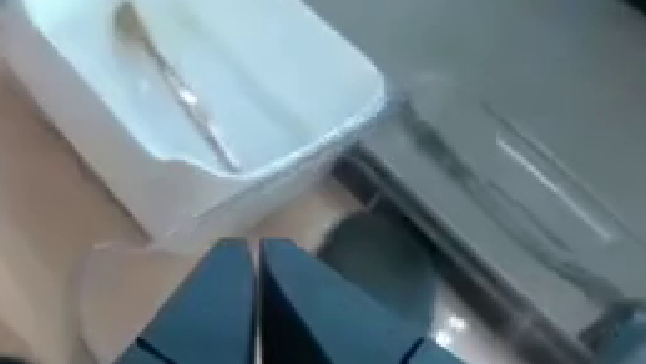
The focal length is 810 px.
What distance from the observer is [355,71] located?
17.89 inches

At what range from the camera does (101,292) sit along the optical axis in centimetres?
39.4

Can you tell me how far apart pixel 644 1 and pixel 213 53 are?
97.63 inches

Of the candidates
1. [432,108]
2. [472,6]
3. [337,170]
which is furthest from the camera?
[472,6]

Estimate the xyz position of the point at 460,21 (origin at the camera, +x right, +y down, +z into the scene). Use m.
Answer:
(0.371, -0.450, 2.330)

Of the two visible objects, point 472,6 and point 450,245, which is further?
point 472,6

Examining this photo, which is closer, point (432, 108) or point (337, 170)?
point (432, 108)

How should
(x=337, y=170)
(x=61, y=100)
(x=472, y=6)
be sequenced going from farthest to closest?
(x=472, y=6) > (x=337, y=170) > (x=61, y=100)

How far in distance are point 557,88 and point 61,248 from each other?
2061 mm

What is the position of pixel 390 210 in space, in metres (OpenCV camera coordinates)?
(0.037, 0.016, 0.485)

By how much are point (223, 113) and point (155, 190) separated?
0.376 ft

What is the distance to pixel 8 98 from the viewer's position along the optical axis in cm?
44.6

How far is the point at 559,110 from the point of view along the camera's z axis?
2235 millimetres

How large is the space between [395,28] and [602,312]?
180.1cm

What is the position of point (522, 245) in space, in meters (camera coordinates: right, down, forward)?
(0.108, 0.035, 0.479)

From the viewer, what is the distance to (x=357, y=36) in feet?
6.937

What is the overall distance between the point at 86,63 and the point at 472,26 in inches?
77.89

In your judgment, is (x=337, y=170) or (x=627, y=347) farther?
(x=337, y=170)

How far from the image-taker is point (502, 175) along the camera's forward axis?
1.548ft

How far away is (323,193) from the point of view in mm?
494

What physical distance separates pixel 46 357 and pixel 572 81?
2173 mm

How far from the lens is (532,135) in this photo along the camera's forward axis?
6.977 feet

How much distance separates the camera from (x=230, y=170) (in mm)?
472
